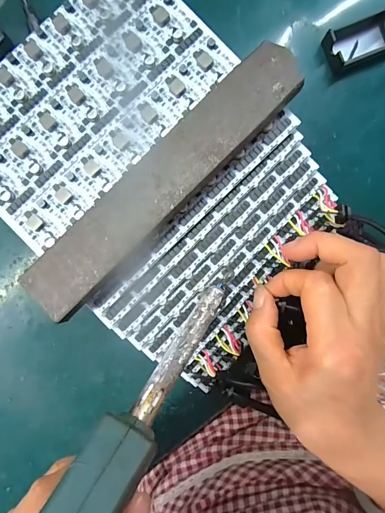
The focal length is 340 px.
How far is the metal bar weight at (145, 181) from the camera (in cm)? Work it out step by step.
Edges: (294, 56), (42, 309)
Actual size ~ 21.0 cm
Apparent size = sqrt((294 - 42)**2 + (309 - 56)**2) = 357 px
Distance = focal length * actual size / apparent size = 340 * 21.0 / 357 = 20.0 cm
